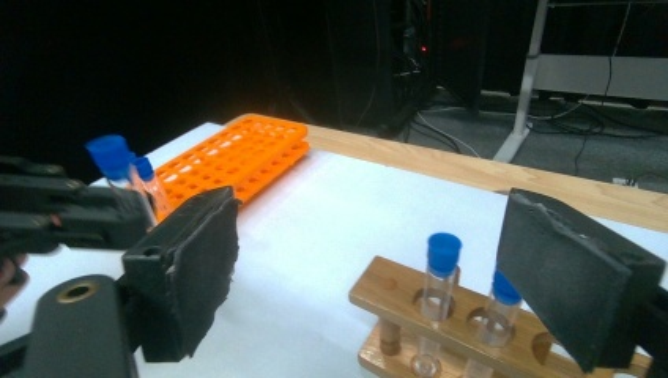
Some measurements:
[request] I'm curious how long the blue cap at pixel (443, 243) is.
[reply] 2.1 centimeters
[request] What width must the gripper clear to close on the blue cap at pixel (443, 243)?
[reply] 1.4 centimeters
[request] Pick the nearer of the wooden rack at pixel (386, 290) and the orange rack at pixel (244, 156).
[reply] The wooden rack
